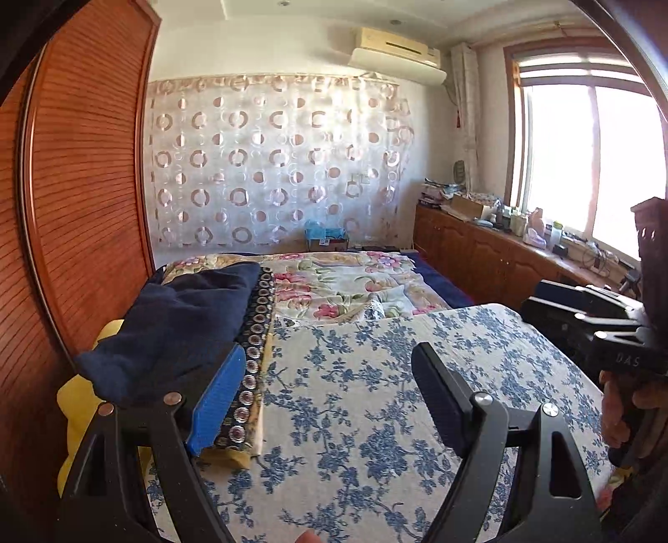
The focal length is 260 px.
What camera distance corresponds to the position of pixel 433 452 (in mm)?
209

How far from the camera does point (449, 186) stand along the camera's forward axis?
1826 millimetres

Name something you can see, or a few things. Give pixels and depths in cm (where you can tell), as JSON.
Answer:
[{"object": "sheet", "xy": [368, 397], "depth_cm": 28.5}, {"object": "dark cloth", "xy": [208, 313], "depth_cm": 24.4}, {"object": "navy garment", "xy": [180, 326], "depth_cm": 22.7}, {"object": "curtain", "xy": [272, 167], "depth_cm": 177.2}, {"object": "quilt", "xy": [334, 284], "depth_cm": 111.7}, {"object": "yellow toy", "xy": [79, 401]}]

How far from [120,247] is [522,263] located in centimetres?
196.1

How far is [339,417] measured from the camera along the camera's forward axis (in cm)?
25.7

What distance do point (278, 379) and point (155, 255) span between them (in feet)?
6.899

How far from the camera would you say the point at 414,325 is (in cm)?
42.3

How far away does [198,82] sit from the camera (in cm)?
132.3

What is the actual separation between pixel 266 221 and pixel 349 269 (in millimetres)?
970

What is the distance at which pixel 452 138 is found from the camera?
6.244 ft

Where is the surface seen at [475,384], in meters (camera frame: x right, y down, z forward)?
(0.204, 0.142, 0.293)

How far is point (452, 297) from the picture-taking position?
1054mm

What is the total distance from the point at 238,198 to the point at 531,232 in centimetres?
207.0

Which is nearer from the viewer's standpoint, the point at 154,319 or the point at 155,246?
the point at 154,319

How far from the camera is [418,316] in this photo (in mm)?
446

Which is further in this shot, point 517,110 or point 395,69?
point 395,69

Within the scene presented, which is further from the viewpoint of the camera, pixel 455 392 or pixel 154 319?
pixel 154 319

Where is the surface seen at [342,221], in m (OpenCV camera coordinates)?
(0.123, -0.485, 2.060)
